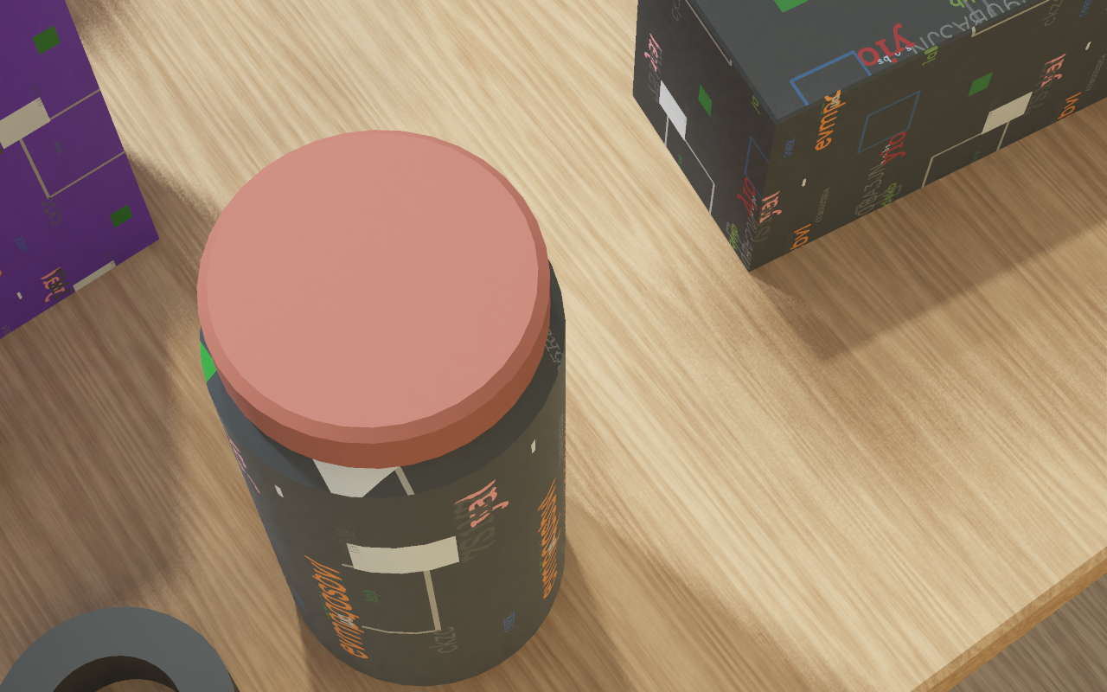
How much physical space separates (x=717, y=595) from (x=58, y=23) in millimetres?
197

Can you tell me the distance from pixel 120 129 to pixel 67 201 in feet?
0.191

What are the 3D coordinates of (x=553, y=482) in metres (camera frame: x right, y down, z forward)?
(0.000, 0.027, 0.379)

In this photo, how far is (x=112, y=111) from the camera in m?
0.510

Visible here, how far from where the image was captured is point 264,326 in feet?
1.053

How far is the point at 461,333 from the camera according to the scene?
1.050 ft

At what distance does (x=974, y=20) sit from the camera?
43.5cm

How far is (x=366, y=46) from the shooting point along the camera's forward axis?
0.519 m

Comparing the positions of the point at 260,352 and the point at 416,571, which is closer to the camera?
the point at 260,352

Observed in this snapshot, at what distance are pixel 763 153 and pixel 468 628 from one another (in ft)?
0.419

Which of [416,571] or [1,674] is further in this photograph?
[1,674]

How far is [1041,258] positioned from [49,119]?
0.808ft

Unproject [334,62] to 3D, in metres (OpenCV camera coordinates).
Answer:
(-0.059, -0.076, 0.517)

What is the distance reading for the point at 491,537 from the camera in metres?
0.364

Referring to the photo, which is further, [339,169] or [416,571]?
[416,571]

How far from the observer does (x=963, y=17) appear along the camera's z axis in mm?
436

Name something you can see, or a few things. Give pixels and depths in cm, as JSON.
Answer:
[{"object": "jar", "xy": [394, 397], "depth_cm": 31.5}]

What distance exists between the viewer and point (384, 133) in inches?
13.27
